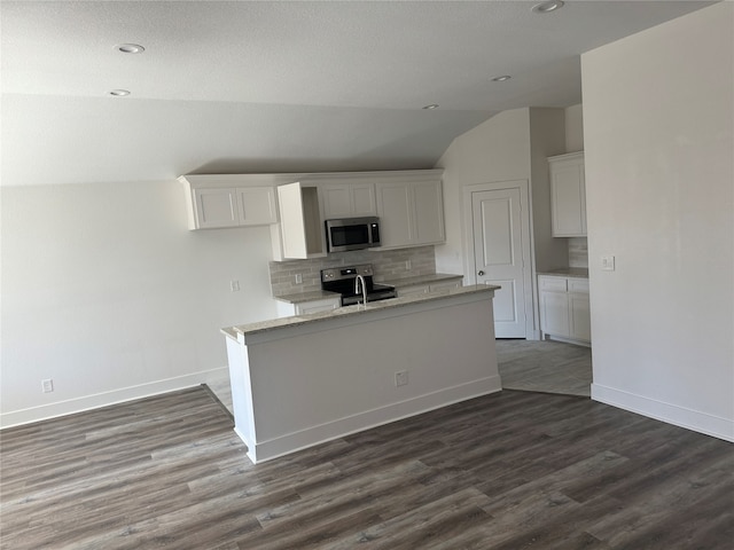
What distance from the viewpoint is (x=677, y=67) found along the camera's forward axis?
3.36 metres

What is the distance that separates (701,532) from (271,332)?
8.89 ft

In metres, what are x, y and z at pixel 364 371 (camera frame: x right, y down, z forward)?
(-0.02, 0.77, 4.04)

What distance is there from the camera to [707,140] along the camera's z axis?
128 inches

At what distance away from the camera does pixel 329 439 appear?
3891mm

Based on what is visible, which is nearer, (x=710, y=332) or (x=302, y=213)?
(x=710, y=332)

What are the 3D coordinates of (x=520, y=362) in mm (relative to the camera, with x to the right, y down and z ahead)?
(1641, 940, 5434)

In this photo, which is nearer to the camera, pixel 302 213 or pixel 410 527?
pixel 410 527

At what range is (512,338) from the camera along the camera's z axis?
6.46m

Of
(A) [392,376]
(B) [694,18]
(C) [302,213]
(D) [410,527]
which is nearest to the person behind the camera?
(D) [410,527]

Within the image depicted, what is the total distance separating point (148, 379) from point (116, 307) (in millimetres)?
854

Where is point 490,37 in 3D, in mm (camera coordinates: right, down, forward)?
(793, -1530, 3260)

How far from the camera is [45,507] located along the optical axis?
10.8 ft

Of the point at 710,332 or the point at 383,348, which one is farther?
the point at 383,348

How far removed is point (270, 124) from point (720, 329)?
412 centimetres

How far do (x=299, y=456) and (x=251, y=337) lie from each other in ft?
3.12

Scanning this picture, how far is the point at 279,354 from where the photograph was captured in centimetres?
367

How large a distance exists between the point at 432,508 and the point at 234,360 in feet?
5.96

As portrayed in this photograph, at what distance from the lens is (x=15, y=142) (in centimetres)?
425

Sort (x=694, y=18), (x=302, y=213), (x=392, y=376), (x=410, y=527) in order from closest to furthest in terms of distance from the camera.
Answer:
1. (x=410, y=527)
2. (x=694, y=18)
3. (x=392, y=376)
4. (x=302, y=213)

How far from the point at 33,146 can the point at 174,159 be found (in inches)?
47.5

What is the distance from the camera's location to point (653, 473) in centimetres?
304

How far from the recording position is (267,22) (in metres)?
2.75
